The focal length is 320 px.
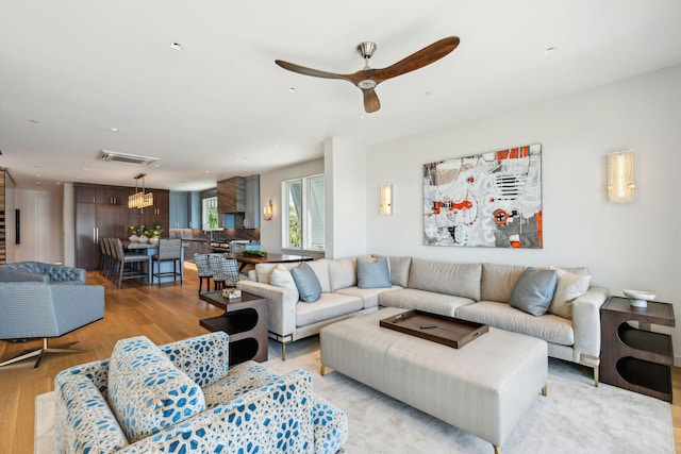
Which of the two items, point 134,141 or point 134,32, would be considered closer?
point 134,32

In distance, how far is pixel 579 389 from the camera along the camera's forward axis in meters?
2.58

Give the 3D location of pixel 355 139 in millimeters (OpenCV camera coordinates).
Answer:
(251, -1419, 5234)

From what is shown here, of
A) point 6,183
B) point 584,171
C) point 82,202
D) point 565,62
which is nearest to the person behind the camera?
point 565,62

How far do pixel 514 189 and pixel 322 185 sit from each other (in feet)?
12.1

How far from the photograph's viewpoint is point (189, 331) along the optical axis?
4.01 meters

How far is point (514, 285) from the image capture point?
3.47 metres

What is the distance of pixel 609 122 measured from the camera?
3.24 m

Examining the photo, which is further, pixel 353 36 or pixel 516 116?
pixel 516 116

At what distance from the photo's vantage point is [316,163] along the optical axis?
21.5 feet

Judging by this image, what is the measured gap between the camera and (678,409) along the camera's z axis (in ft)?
7.48

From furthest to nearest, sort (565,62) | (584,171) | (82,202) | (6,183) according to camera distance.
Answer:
1. (82,202)
2. (6,183)
3. (584,171)
4. (565,62)

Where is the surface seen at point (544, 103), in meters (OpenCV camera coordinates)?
(2.31, -1.40, 3.65)

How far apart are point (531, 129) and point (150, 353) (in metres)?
4.21

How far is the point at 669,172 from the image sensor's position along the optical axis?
2918mm

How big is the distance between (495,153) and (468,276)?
62.0 inches

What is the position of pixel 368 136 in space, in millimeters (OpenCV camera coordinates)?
(442, -1419, 5051)

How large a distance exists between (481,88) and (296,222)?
471cm

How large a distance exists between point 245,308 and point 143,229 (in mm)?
6312

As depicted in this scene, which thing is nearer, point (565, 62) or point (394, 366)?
point (394, 366)

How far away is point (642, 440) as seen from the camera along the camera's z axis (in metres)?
1.97

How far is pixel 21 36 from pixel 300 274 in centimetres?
298

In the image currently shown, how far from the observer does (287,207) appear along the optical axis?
738 centimetres
